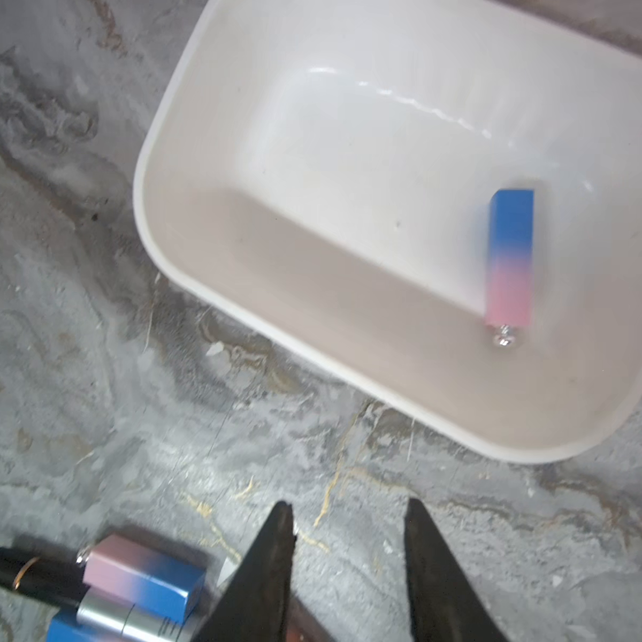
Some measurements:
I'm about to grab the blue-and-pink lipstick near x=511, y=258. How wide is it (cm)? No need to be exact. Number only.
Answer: 2
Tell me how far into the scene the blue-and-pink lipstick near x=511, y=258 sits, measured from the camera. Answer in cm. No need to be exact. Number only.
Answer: 19
